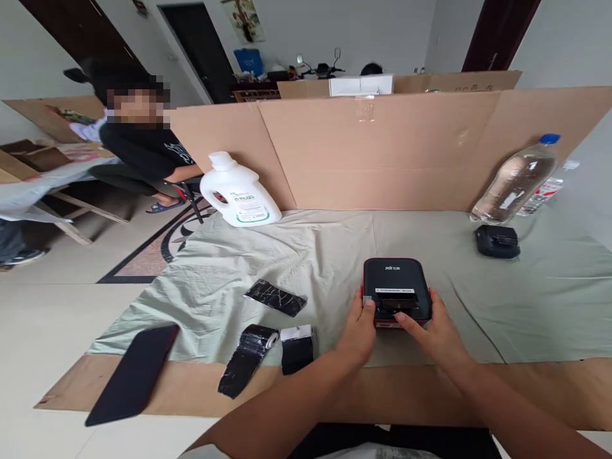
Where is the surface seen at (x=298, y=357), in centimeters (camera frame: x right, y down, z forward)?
(-1.0, 30.5, 36.9)

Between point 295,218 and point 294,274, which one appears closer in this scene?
point 294,274

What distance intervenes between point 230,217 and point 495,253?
2.630ft

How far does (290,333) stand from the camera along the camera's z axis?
0.400 metres

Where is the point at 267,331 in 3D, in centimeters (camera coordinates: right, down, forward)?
(-7.0, 26.1, 41.0)

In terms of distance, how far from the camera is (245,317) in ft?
1.552

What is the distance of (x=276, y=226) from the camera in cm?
72.8

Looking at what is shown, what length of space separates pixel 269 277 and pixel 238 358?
213 mm

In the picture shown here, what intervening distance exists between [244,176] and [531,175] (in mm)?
724

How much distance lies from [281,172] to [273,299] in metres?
0.489

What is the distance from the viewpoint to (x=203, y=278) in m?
0.614

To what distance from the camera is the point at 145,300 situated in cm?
60.5

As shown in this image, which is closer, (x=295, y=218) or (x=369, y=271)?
(x=369, y=271)

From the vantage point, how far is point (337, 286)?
481mm

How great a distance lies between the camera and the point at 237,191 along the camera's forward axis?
2.063 feet

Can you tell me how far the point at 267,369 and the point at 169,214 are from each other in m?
1.993

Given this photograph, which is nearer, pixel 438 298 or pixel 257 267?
pixel 438 298

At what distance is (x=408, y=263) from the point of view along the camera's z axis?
0.379 meters

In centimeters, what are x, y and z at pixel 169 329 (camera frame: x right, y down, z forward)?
(-28.5, 28.6, 50.4)

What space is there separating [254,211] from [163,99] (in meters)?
1.262

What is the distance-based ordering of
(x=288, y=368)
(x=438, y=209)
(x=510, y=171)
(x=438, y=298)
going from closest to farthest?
(x=438, y=298) < (x=288, y=368) < (x=510, y=171) < (x=438, y=209)

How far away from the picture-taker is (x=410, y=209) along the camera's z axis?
2.136ft

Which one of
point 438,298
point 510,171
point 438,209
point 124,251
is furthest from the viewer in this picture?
point 124,251
